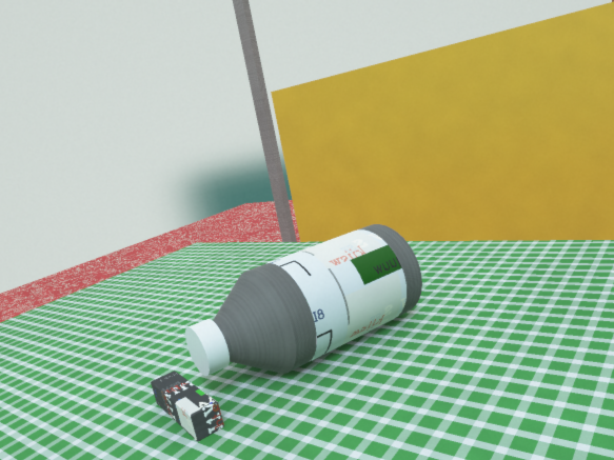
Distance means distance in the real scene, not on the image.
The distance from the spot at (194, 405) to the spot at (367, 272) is 13.0 cm.
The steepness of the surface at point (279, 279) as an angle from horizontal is 31°.
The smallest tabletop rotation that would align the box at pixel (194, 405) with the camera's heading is 36°.
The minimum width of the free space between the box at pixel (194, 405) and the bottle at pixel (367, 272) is 0.8 cm.
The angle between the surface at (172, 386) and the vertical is 90°.
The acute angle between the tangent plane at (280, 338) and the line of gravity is 1°.
